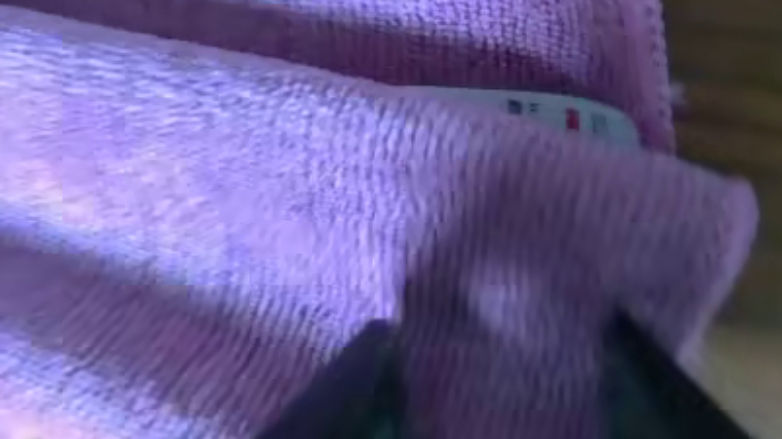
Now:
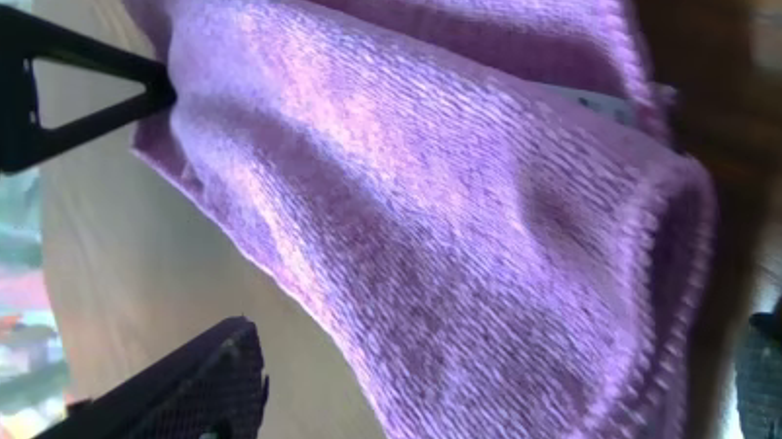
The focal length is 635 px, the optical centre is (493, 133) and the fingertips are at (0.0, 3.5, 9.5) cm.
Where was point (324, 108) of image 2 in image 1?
[25, 168]
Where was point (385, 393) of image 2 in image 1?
out of view
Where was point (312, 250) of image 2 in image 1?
[61, 380]
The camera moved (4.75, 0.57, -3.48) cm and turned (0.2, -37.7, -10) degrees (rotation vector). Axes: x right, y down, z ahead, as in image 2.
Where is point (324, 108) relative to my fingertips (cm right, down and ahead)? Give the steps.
In image 1: (25, 168)
Lens distortion: small
With the camera's turn undone = (25, 168) rotated by (-0.2, 37.7, 10) degrees = (506, 130)
Parallax in x = 506 - 324 = 182 px
Pixels from centre = 506 - 493 = 13 px
Depth = (focal length * move right - pixels from centre * move ahead) / parallax = (635 * 4.75 - 13 * (-3.48)) / 182 = (3016.25 - (-45.24)) / 182 = 3061.49 / 182 = 16.8 cm
Right of the camera = (x - centre x) * depth / focal length = (324 - 493) * 16.8 / 635 = -4.5 cm
Down from the camera = (y - centre y) * depth / focal length = (108 - 133) * 16.8 / 635 = -0.7 cm
Offset = (right, down, depth) - fingertips = (-4.5, -0.7, 16.8) - (0.0, 3.5, 9.5) = (-4.5, -4.2, 7.3) cm
Between the fingers? no
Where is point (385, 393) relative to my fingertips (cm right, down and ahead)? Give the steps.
In image 1: out of view, so can't triangulate
Estimated depth: about 12.7 cm
Right of the camera = (x - centre x) * depth / focal length = (385 - 493) * 12.7 / 635 = -2.2 cm
Down from the camera = (y - centre y) * depth / focal length = (393 - 133) * 12.7 / 635 = 5.2 cm
Offset = (right, down, depth) - fingertips = (-2.2, 5.2, 12.7) - (0.0, 3.5, 9.5) = (-2.2, 1.7, 3.2) cm
Between the fingers? no
